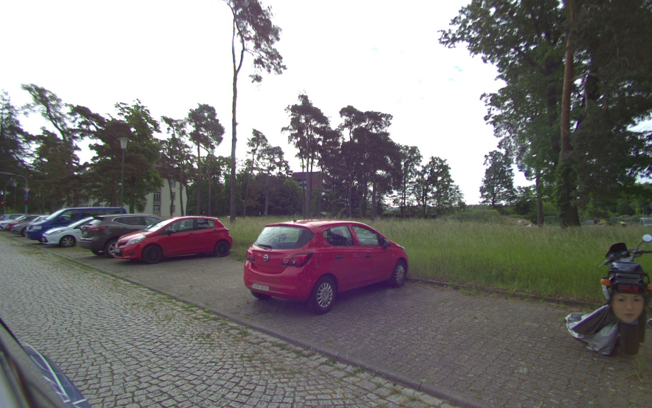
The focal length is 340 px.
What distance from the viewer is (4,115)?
66807 mm

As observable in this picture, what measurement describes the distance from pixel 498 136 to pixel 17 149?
274ft

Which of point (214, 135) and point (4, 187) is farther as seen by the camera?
point (4, 187)

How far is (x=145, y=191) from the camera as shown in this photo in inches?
2051

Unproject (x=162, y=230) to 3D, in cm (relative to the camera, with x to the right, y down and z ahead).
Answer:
(-535, 84, 1101)

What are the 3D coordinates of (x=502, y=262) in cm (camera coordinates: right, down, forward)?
(393, 125, 761)

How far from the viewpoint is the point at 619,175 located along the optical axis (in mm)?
17465

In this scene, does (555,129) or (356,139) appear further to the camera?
(356,139)

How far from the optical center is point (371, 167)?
60622 millimetres

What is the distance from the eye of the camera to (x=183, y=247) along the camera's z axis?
37.6 feet

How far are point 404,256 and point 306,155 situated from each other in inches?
1801

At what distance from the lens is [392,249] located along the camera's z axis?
7101mm

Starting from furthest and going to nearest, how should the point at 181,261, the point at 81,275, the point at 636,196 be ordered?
the point at 636,196 → the point at 181,261 → the point at 81,275

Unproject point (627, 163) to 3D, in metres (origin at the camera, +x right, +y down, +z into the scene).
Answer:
(15.31, -1.98, 17.48)

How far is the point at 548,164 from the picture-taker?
25.4 m

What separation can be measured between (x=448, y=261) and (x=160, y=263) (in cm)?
865

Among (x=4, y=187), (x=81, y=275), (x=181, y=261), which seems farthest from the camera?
(x=4, y=187)

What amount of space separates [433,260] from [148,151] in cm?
5383

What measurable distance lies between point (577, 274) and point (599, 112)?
14.9 metres

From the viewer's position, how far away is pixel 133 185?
175ft

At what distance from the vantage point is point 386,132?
58328 millimetres

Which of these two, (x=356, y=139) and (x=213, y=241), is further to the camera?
(x=356, y=139)

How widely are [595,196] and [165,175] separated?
7696 centimetres
